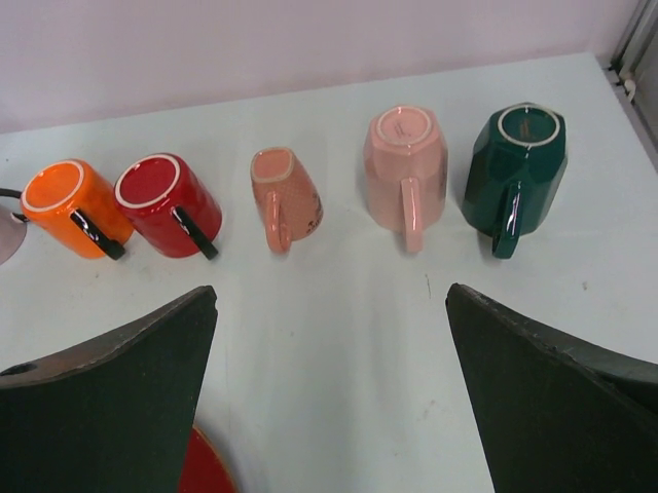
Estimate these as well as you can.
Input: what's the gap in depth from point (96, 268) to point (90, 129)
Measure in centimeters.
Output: Around 14.4 centimeters
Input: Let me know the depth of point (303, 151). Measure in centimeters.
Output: Around 50.5 centimeters
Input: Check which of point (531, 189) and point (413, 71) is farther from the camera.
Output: Point (413, 71)
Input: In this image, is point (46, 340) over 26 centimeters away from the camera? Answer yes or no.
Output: Yes
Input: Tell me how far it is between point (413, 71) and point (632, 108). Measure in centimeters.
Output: Around 26.4 centimeters
